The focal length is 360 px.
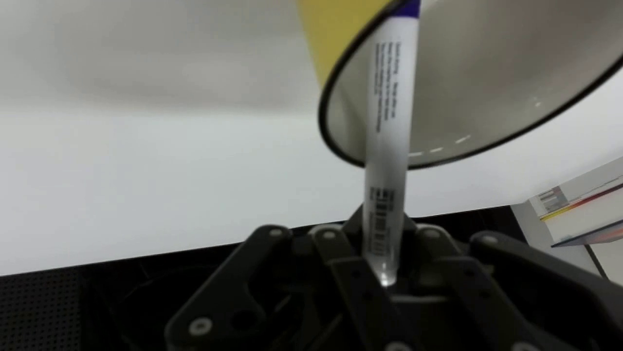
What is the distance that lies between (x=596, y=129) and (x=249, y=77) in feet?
1.22

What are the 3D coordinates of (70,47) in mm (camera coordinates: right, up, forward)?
(-107, 57, 158)

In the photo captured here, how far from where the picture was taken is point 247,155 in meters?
0.27

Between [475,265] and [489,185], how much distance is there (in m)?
0.40

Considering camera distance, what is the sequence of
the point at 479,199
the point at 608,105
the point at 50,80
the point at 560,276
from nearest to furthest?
1. the point at 560,276
2. the point at 50,80
3. the point at 608,105
4. the point at 479,199

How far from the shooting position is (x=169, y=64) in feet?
0.59

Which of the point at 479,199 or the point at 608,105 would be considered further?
the point at 479,199

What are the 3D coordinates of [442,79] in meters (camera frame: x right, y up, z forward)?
(0.050, 0.038, 0.138)

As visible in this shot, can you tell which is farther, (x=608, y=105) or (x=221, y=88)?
(x=608, y=105)

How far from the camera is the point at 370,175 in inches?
4.86

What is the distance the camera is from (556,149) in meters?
0.40

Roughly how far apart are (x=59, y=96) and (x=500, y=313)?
21.1cm

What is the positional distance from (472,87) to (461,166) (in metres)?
0.27

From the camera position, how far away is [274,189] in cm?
33.1

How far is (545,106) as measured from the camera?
12.6cm

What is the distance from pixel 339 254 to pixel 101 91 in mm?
154

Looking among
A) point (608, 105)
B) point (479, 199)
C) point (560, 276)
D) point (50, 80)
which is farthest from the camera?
point (479, 199)

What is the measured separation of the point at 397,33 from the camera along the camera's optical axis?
10.3cm

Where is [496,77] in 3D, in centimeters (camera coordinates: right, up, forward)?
(6.7, 3.7, 13.1)

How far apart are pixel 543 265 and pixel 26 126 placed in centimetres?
24.8

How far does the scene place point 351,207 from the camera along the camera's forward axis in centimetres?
42.0

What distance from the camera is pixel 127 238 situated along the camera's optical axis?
35.9cm
